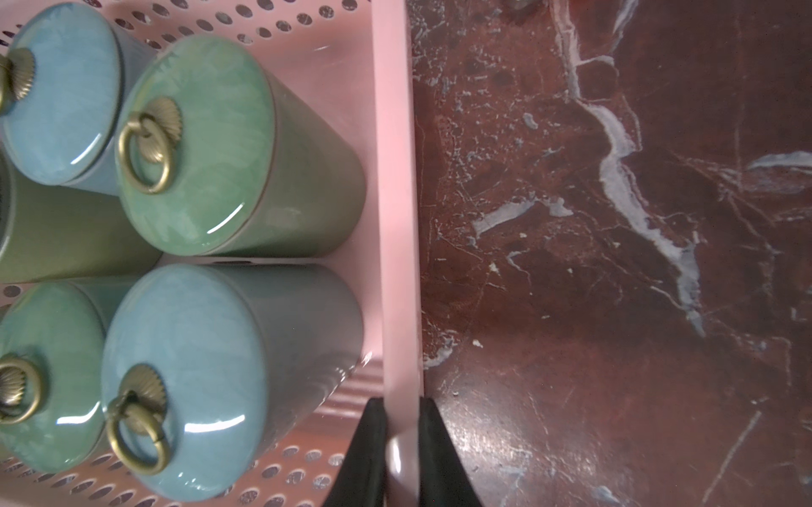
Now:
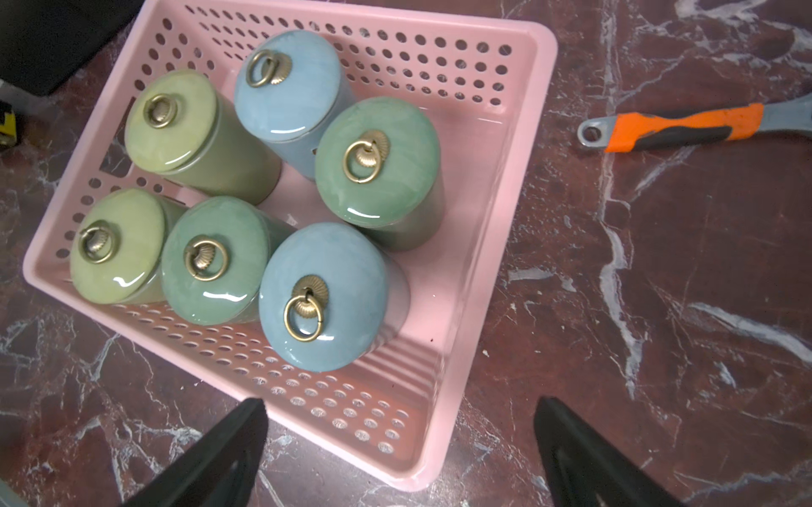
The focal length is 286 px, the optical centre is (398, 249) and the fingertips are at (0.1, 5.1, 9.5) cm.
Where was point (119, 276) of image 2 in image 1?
out of view
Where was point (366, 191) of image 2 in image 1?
[177, 199]
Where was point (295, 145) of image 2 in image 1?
[108, 170]
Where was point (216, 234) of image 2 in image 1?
[17, 348]
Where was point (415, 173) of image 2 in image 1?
[233, 139]
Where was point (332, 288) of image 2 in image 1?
[168, 376]
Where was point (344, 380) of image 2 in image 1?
[309, 444]
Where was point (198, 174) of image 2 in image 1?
[27, 263]
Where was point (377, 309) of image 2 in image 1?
[250, 381]
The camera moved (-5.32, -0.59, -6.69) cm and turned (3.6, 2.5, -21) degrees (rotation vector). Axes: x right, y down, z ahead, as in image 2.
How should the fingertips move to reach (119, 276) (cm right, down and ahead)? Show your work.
Same point in image 1: out of view, so can't triangulate
Depth by eye ≈ 18.9 cm
Right of the camera ≈ -18.6 cm
Down from the camera ≈ 1.7 cm
From the fingertips = (right, down, depth) - fingertips = (-18.6, 1.7, 18.9) - (0.1, 5.1, 9.5) = (-18.7, -3.4, 9.4) cm
If I closed now, would that point be between the fingertips? no
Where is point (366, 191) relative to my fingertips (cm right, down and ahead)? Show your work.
Same point in image 1: (177, 199)
Lens distortion: small
Without the rotation = (177, 199) rotated by (-3.6, -2.5, 21) degrees = (191, 137)
Disparity in x = 191 - 366 = -175 px
Pixels from centre = 191 - 398 = -207 px
Depth = (focal length · move right - pixels from centre · move ahead) / disparity = (286 · (-5.32) - (-207) · (-6.69)) / (-175) = (-1521.52 - 1384.83) / (-175) = -2906.35 / (-175) = 16.6 cm
Right of the camera ≈ -1.9 cm
Down from the camera ≈ -3.2 cm
From the fingertips = (right, down, depth) - fingertips = (-1.9, -3.2, 16.6) - (0.1, 5.1, 9.5) = (-2.0, -8.3, 7.1) cm
If I closed now, would that point be between the fingertips? no
